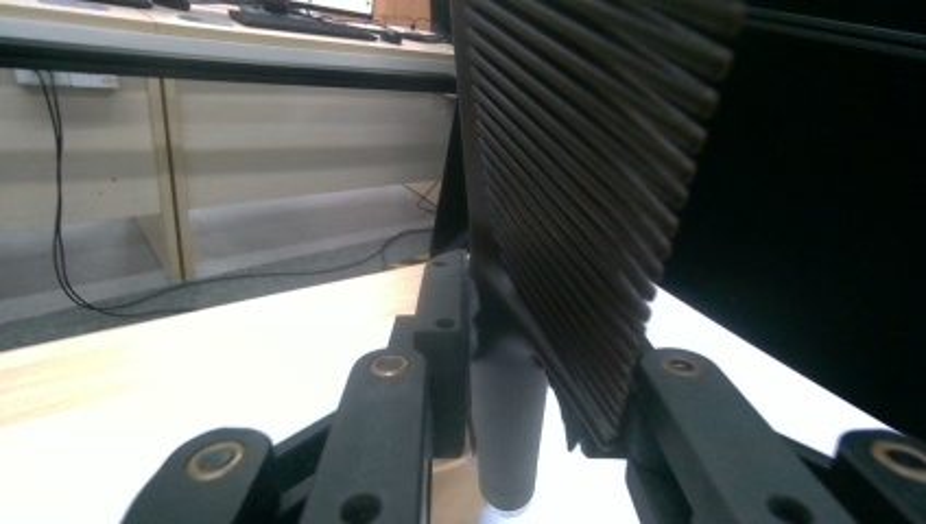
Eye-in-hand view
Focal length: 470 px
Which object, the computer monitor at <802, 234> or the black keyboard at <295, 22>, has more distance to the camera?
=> the black keyboard
